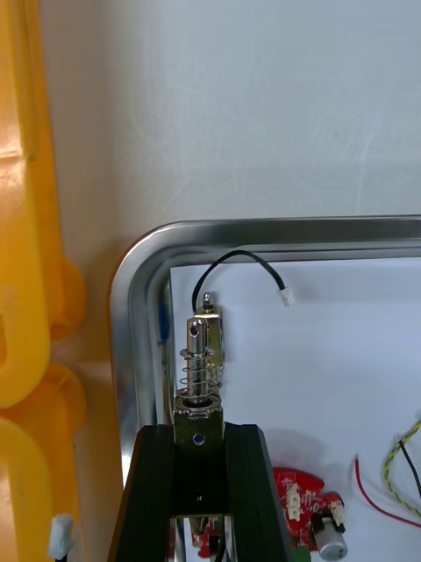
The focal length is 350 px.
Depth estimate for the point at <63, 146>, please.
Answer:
around 18.0 centimetres
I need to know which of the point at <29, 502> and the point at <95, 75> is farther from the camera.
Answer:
the point at <95, 75>
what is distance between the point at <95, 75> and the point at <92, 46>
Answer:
around 1.4 centimetres
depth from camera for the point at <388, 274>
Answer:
around 19.0 centimetres
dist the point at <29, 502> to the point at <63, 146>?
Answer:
around 16.4 centimetres
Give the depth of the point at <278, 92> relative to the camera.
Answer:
around 17.7 centimetres
